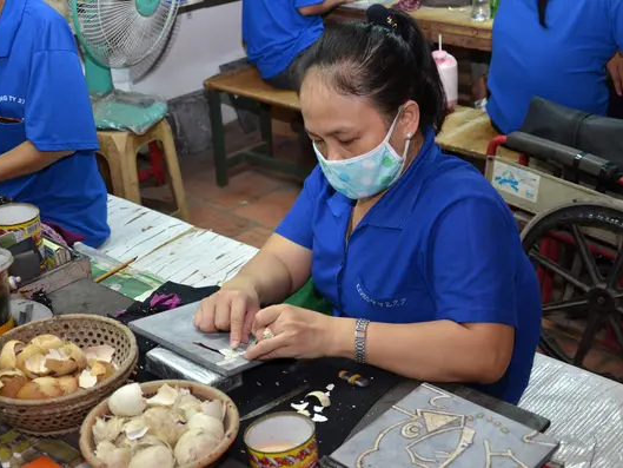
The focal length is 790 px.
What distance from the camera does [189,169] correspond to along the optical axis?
4926 mm

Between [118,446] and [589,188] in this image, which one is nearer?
[118,446]

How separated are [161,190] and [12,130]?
2.10 meters

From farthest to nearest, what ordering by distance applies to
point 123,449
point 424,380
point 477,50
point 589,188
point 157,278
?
point 477,50 > point 589,188 > point 157,278 > point 424,380 > point 123,449

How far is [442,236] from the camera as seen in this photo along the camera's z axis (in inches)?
56.3

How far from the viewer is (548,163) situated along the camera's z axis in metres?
2.79

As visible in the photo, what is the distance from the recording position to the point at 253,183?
469 centimetres

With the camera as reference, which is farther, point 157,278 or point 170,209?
point 170,209

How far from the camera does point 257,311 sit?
1550mm

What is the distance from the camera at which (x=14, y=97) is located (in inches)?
94.6

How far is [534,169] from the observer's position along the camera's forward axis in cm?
271

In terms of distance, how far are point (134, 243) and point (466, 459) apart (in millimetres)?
1769

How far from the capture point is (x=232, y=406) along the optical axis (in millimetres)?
1193

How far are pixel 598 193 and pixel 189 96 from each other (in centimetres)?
305

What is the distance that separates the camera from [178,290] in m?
1.79

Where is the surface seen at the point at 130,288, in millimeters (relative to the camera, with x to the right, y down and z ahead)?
(-475, 142, 2071)

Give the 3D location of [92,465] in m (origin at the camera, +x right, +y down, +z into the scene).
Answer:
(-0.30, 0.32, 1.09)

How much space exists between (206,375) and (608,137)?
5.87 ft

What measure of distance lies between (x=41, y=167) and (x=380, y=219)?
52.1 inches

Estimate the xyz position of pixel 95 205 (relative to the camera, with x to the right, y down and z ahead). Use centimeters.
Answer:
(-70, -9, 259)

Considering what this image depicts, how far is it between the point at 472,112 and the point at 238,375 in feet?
8.43

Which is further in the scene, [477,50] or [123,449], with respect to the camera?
[477,50]

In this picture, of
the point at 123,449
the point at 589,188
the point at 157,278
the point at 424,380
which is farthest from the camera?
the point at 589,188
